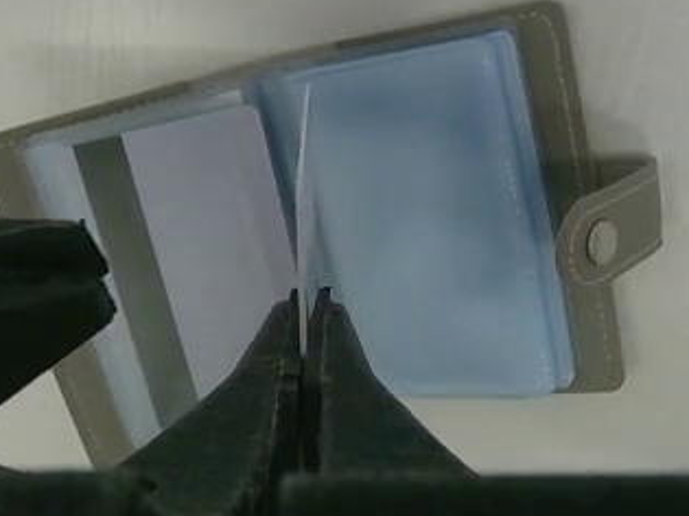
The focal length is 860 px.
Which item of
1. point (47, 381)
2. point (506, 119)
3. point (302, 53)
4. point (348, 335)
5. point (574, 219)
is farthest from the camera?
point (47, 381)

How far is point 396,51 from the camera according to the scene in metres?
0.208

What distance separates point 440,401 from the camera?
255mm

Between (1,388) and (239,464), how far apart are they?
0.220 feet

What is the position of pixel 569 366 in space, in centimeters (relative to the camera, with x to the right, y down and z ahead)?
(6.0, 2.8, 22.8)

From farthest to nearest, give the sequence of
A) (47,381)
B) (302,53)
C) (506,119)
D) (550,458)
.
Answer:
(47,381) → (550,458) → (302,53) → (506,119)

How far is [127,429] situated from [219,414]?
0.536 ft

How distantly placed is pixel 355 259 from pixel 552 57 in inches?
2.85

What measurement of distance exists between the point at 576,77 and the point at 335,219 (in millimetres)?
71

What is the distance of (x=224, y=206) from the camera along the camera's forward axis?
0.228 metres

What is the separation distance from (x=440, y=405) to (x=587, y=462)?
0.044m

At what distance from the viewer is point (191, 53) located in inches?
9.22

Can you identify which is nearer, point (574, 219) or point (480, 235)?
point (574, 219)

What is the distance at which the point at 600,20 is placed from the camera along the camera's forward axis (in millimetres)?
196

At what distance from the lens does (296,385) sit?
0.342 feet

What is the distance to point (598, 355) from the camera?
230mm

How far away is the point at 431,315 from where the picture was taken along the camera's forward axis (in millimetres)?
230

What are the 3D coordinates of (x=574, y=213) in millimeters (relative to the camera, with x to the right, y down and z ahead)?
(49, -10, 181)

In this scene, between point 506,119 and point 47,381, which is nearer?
point 506,119

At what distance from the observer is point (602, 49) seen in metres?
0.199

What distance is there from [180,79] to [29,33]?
1.98 inches

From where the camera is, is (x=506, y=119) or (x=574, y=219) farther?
(x=506, y=119)

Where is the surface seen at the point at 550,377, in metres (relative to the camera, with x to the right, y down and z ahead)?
(0.054, 0.031, 0.227)
